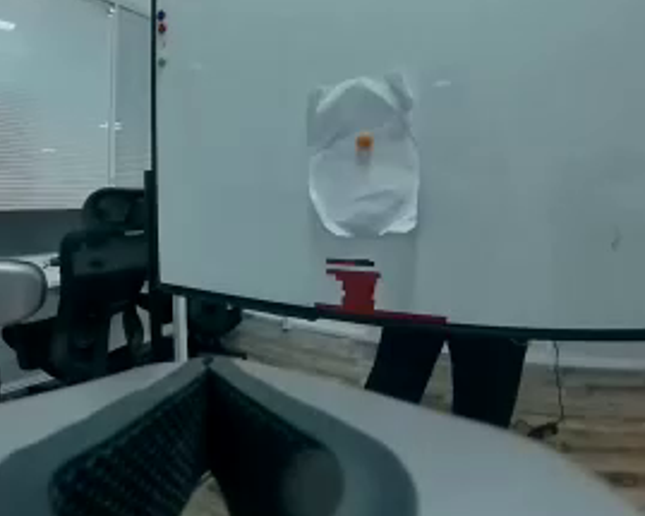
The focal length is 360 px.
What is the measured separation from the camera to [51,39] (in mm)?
1369

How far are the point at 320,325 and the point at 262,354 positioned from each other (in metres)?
0.63

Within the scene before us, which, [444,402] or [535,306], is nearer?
[535,306]

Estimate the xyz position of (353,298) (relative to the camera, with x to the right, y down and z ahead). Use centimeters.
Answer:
(6.0, 7.8, 72.9)

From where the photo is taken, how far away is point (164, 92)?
82.7 centimetres

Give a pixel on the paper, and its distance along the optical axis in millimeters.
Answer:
(365,157), 673 millimeters

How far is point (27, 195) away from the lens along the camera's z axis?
56.06 inches

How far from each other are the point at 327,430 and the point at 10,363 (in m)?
2.10

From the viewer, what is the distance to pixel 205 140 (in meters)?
0.80

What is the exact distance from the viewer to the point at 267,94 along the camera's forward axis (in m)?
0.72

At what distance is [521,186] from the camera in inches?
23.23

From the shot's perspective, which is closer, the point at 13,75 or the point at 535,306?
the point at 535,306

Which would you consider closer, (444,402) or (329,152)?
(329,152)

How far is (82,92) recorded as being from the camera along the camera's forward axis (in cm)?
161.2

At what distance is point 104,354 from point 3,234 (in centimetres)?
81.8

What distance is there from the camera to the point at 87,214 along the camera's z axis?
1051 millimetres

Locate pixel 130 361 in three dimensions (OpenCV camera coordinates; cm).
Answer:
(-79.0, 47.7, 141.6)

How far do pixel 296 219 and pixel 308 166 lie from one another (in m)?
0.11
